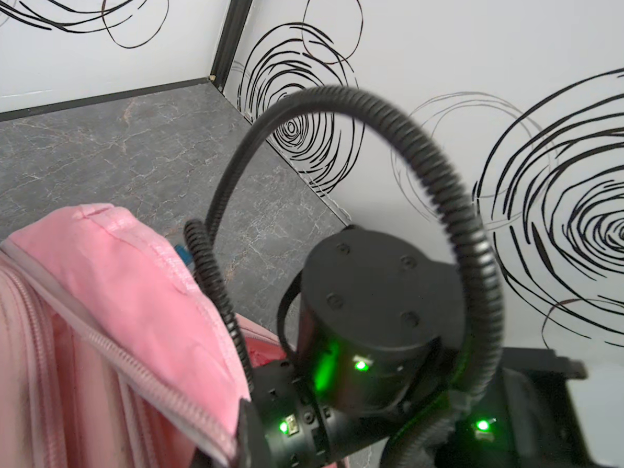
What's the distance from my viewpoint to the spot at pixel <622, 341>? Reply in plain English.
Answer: The distance from the camera to the spot at pixel <622, 341> is 56.2 cm.
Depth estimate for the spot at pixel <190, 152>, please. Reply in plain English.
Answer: Measured from the camera, the spot at pixel <190, 152> is 57.1 cm away.
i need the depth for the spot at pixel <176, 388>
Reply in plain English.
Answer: By my estimate, the spot at pixel <176, 388> is 8.2 cm from the camera.
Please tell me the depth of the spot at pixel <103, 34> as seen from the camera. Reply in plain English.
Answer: The spot at pixel <103, 34> has a depth from the camera of 50.2 cm.
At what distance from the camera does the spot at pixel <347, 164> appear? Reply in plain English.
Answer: In this image, the depth of the spot at pixel <347, 164> is roughly 68.6 cm.
